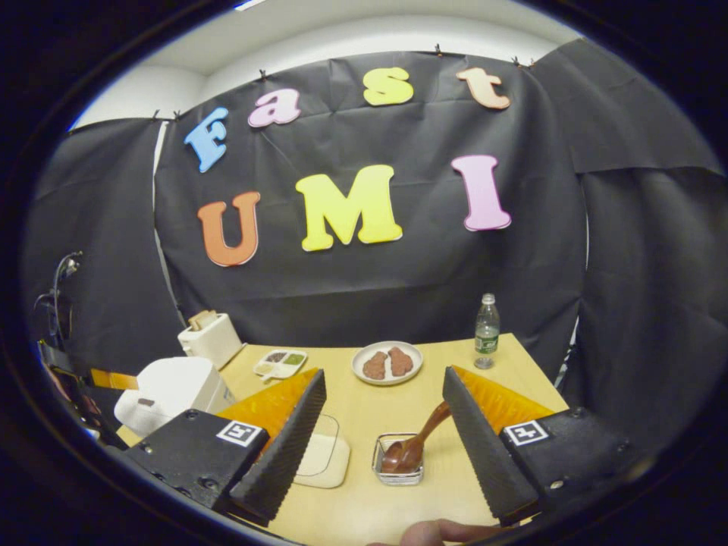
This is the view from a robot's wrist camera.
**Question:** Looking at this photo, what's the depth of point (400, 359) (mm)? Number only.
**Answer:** 663

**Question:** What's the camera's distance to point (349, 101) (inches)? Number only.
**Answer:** 29.9

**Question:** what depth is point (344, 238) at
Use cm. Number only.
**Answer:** 85.9

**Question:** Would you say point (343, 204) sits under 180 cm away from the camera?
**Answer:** Yes

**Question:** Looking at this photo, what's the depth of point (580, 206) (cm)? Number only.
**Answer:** 66.4

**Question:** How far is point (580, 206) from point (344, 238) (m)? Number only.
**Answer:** 0.980

